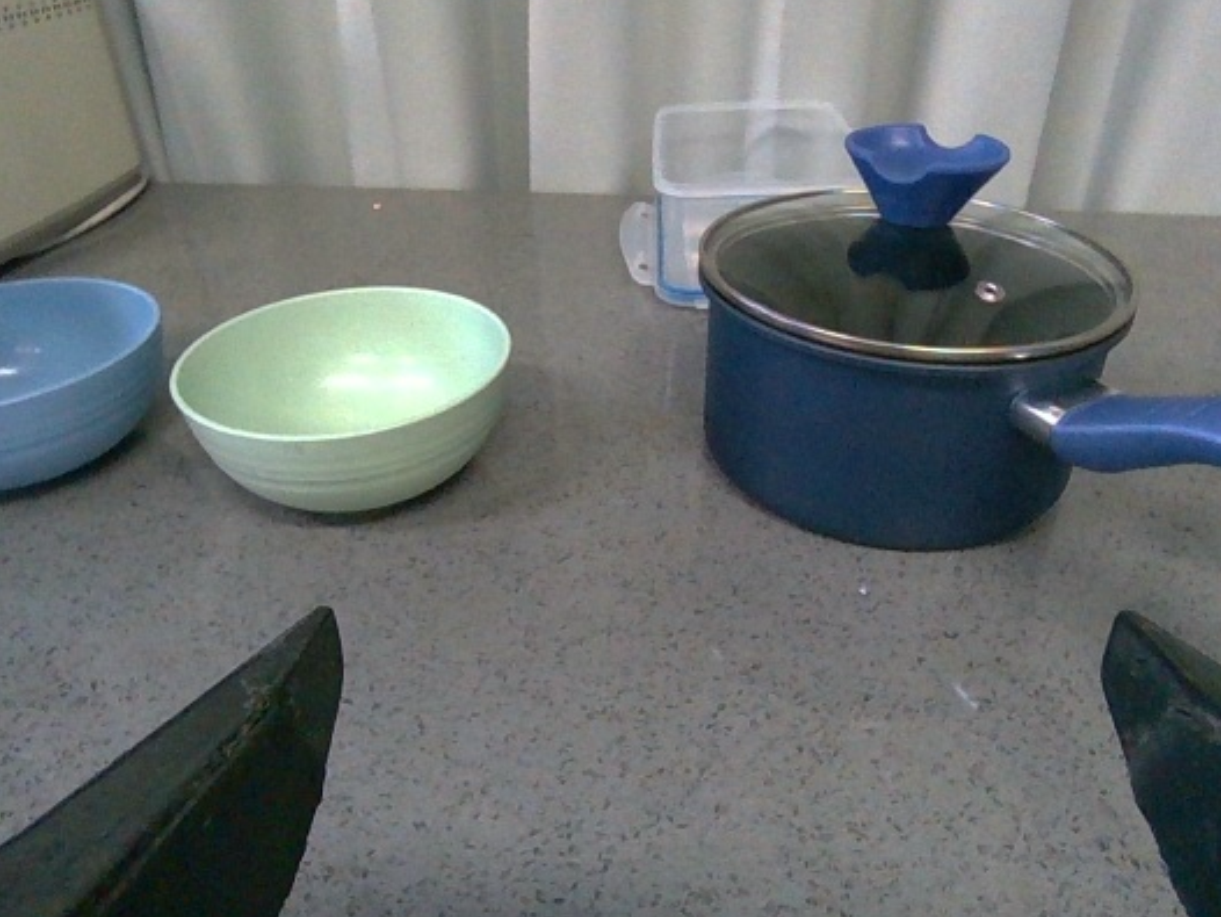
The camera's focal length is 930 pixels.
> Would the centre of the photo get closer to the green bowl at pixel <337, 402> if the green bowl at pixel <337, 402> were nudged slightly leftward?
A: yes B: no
B: no
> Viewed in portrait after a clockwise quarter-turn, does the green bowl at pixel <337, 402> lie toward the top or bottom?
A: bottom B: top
B: top
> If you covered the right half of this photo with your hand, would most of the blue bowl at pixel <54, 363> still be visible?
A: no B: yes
B: yes
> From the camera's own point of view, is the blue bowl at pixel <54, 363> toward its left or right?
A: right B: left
B: left
